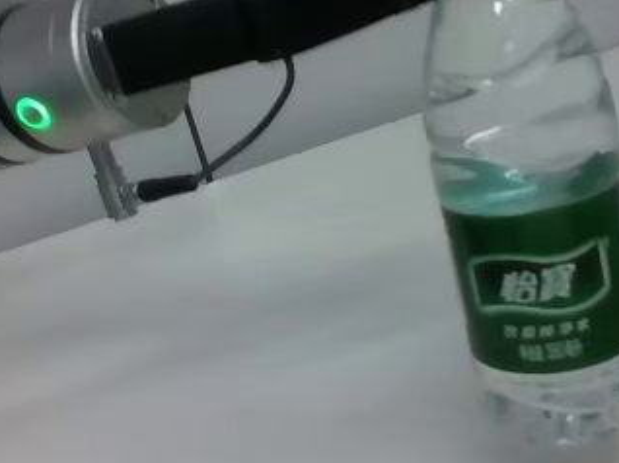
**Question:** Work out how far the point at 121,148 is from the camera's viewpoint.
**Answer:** The depth is 81.5 cm.

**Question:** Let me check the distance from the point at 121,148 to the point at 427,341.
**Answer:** Estimated: 35.0 cm.

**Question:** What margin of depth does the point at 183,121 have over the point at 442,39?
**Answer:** My estimate is 46.4 cm.

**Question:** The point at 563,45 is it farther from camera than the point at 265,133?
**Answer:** No

